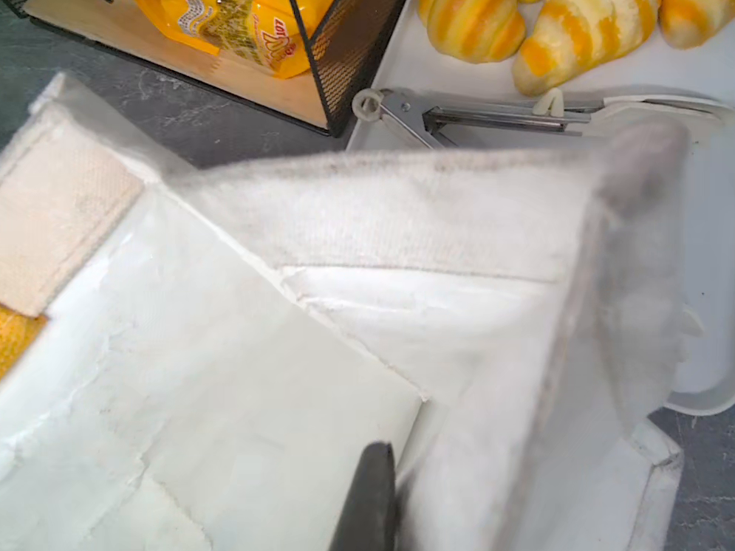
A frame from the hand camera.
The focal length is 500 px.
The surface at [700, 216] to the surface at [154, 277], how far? 315 mm.
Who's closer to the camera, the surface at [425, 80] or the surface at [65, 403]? The surface at [65, 403].
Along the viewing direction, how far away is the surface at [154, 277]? 159 mm.
